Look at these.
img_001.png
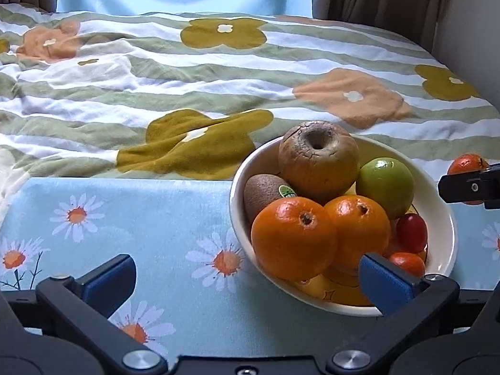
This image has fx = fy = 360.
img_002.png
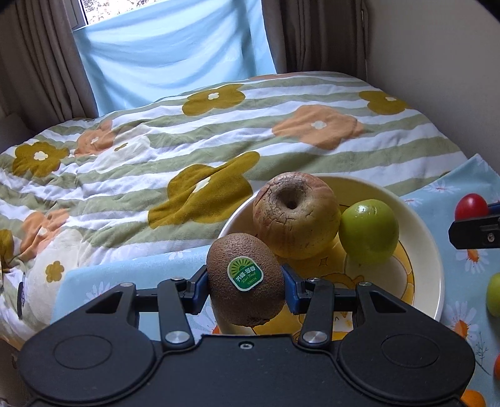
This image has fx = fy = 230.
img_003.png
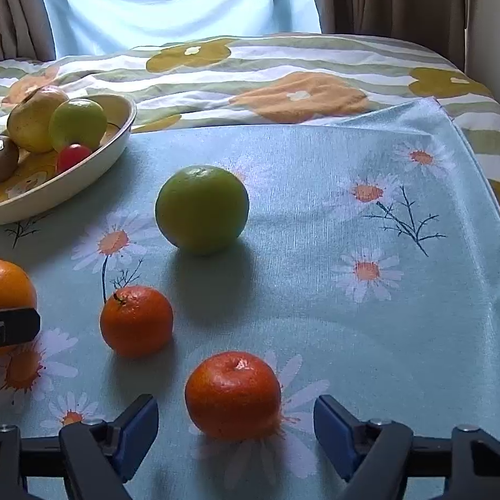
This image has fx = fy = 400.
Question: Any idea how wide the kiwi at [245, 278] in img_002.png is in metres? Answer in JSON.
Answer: {"value_m": 0.041}

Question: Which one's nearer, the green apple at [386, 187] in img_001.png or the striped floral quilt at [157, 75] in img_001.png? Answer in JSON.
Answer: {"value": "green apple"}

